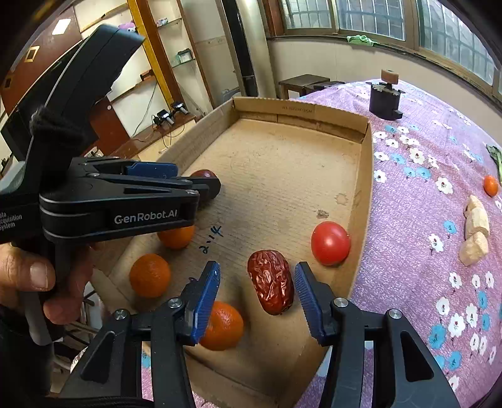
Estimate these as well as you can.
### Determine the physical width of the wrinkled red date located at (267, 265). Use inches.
1.0 inches

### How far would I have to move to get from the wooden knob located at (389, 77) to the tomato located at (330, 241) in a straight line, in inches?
12.4 inches

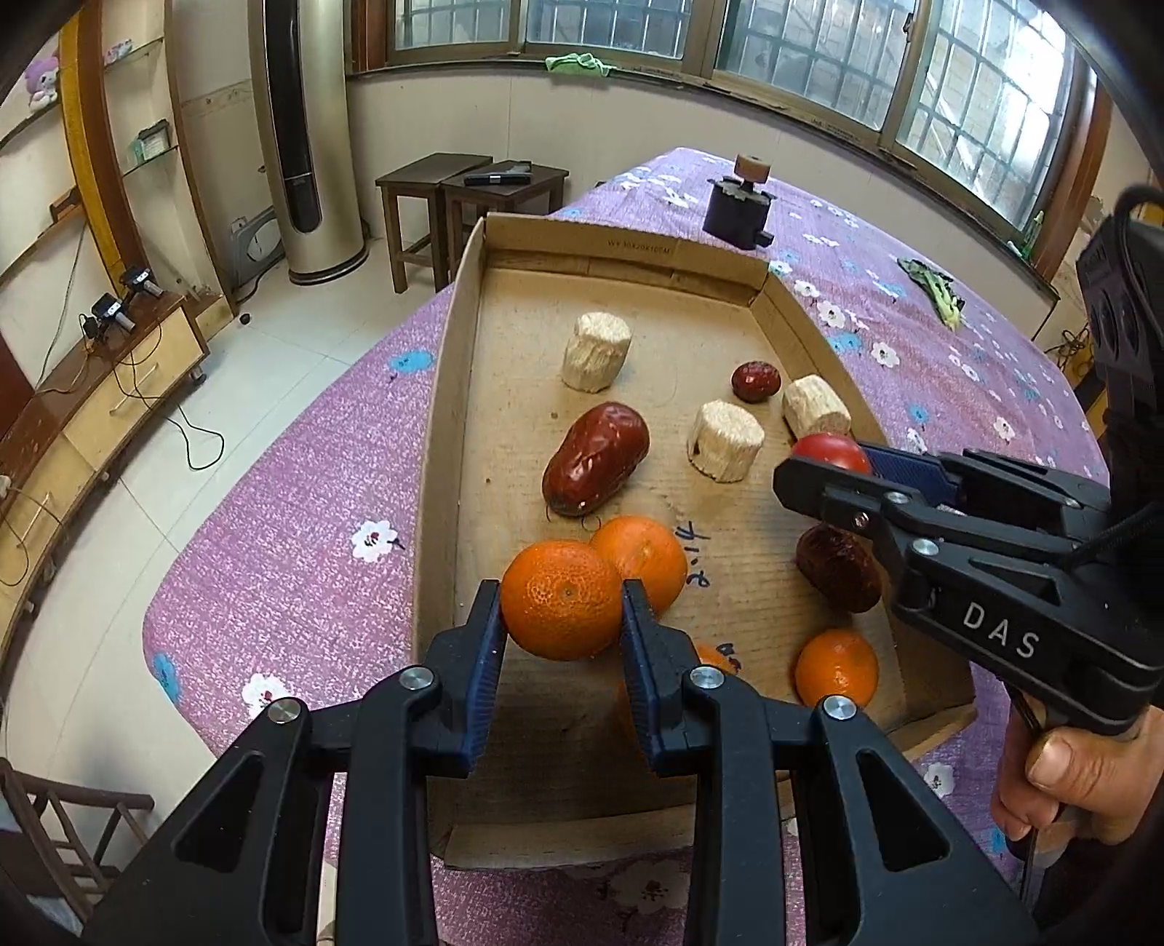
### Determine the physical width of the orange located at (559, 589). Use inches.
1.2 inches

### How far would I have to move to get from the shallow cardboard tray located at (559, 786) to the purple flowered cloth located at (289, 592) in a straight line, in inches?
4.6 inches

